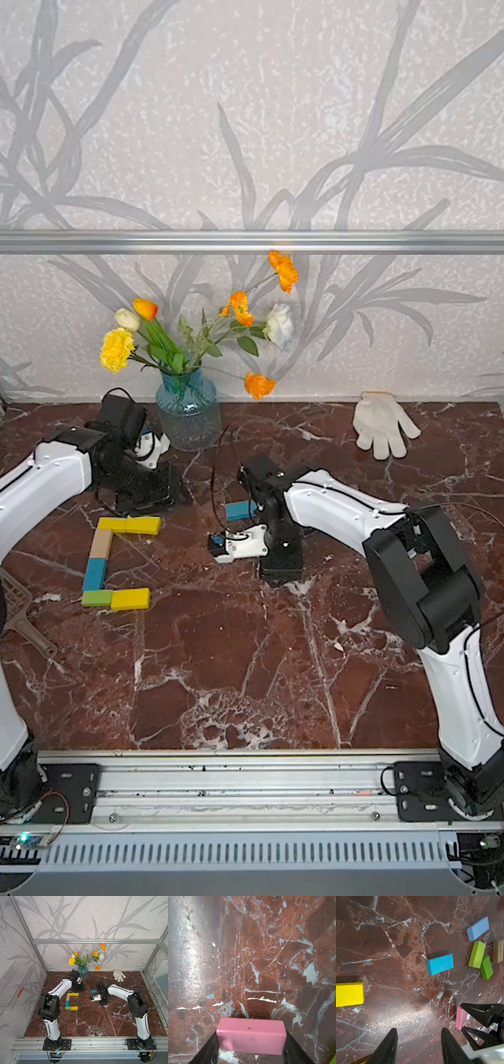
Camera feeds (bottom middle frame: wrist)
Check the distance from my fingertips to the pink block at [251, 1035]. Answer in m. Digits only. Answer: 0.015
